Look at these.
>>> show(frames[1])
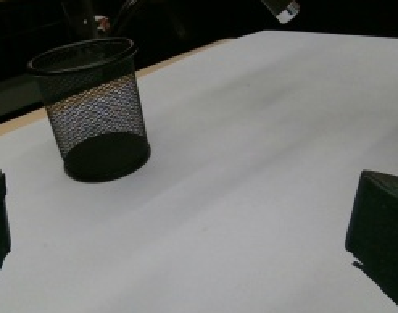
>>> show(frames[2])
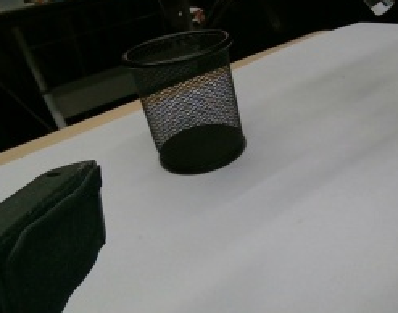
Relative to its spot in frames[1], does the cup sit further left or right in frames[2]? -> right
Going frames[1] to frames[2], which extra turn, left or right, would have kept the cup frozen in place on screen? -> right
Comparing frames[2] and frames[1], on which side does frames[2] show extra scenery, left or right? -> left
